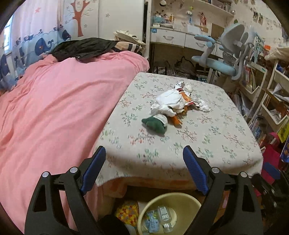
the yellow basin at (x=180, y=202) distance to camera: 323mm
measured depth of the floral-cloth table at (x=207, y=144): 236mm
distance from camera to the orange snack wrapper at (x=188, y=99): 349mm
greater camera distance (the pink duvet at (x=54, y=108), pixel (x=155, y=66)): pixel (x=155, y=66)
